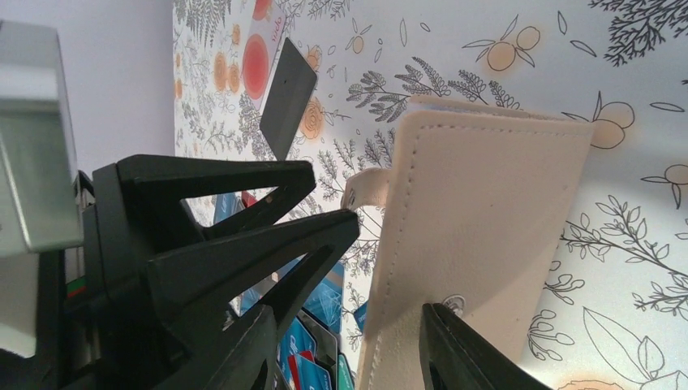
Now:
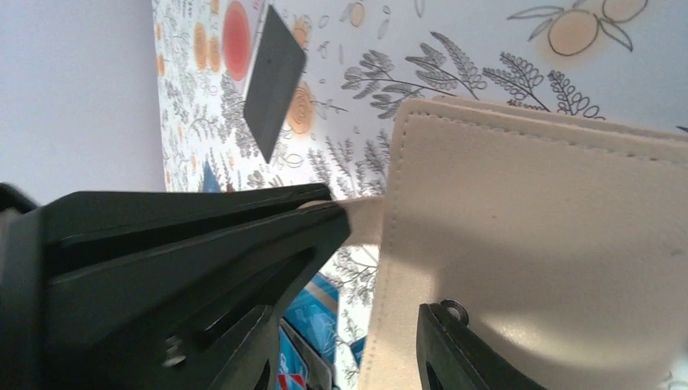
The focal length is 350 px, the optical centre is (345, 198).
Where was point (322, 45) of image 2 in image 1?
[330, 67]
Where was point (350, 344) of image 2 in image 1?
[353, 312]
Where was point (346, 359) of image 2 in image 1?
[350, 326]
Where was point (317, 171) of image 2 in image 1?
[326, 168]
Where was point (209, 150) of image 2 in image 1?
hidden
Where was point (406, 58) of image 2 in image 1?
[395, 76]
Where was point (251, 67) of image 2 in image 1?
[268, 87]
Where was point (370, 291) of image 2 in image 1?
[370, 261]
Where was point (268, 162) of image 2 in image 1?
hidden
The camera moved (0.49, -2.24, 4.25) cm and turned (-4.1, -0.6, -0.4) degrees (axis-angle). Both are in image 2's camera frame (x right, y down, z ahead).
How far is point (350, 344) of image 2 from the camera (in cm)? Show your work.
Match in image 1: (353, 312)
Lens distortion: small
Without the rotation = (353, 312) rotated by (4.1, 0.6, 0.4) degrees = (356, 285)
Parallax in y = 285 - 344 = -59 px
Pixels from centre = 285 - 198 = 87 px
Depth = (focal length · move down - pixels from centre · move ahead) / parallax = (350 · (-2.24) - 87 · 4.25) / (-59) = (-784 - 369.75) / (-59) = -1153.75 / (-59) = 19.6 cm
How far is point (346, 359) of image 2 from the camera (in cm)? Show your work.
Match in image 1: (350, 326)
Lens distortion: small
Without the rotation = (350, 326) rotated by (4.1, 0.6, 0.4) degrees = (353, 298)
Parallax in y = 298 - 359 = -61 px
Pixels from centre = 298 - 198 = 100 px
Depth = (focal length · move down - pixels from centre · move ahead) / parallax = (350 · (-2.24) - 100 · 4.25) / (-61) = (-784 - 425) / (-61) = -1209 / (-61) = 19.8 cm
